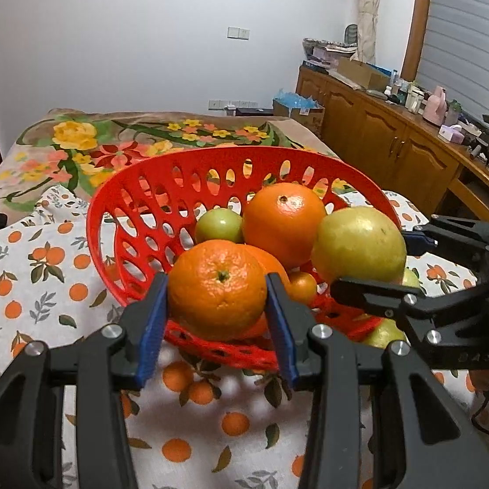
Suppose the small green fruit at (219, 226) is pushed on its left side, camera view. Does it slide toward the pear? yes
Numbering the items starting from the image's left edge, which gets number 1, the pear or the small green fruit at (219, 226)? the small green fruit
